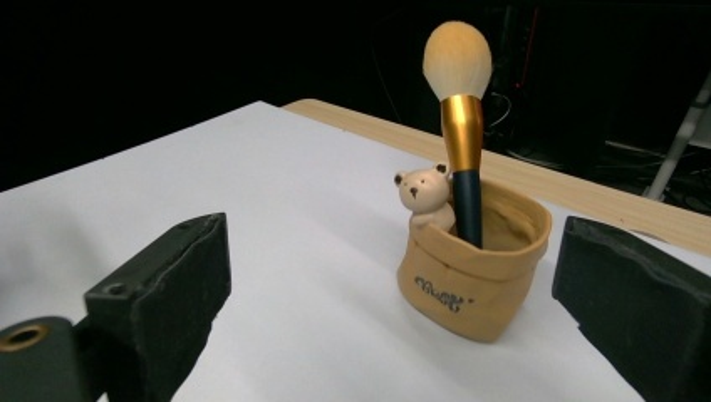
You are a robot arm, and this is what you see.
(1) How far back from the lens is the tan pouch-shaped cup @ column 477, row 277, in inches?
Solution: 7.7 inches
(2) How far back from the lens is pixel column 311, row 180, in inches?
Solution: 15.6 inches
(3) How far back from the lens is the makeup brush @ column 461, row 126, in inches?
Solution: 8.7 inches
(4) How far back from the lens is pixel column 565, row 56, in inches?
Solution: 52.0 inches
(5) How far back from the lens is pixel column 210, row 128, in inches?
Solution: 21.1 inches
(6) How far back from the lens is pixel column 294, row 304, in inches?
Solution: 10.2 inches
